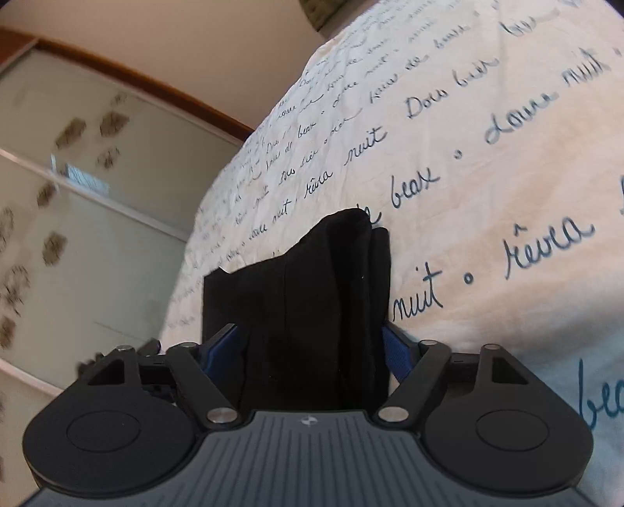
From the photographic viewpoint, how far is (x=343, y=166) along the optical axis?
22.7 cm

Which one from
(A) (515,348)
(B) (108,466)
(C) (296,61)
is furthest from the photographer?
(C) (296,61)

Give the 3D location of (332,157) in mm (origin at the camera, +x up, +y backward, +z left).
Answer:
(96, -252, -19)

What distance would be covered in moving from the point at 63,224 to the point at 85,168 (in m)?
0.304

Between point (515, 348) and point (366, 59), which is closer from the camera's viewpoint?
point (515, 348)

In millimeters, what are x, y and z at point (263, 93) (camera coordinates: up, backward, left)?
(905, -1352, 255)

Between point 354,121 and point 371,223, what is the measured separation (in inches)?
5.11

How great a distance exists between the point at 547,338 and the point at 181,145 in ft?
5.218

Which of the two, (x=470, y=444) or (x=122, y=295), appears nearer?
(x=470, y=444)

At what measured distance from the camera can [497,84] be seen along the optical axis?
0.377 feet

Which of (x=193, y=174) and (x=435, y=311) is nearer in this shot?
(x=435, y=311)

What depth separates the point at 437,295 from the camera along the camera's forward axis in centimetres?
11.6

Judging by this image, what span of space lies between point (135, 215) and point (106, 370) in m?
1.200

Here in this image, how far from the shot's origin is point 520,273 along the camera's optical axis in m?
0.087

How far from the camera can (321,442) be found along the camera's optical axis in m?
0.049

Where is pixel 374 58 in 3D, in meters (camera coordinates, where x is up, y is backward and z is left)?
(0.231, -0.264, -0.071)

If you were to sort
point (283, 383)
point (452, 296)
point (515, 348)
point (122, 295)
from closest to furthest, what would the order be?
point (515, 348)
point (452, 296)
point (283, 383)
point (122, 295)

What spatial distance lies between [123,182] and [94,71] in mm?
889

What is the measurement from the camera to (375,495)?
0.036m

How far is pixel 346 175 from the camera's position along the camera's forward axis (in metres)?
0.218

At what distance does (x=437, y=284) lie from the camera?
118 millimetres

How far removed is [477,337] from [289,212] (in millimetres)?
222

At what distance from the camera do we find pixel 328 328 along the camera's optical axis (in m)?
0.145
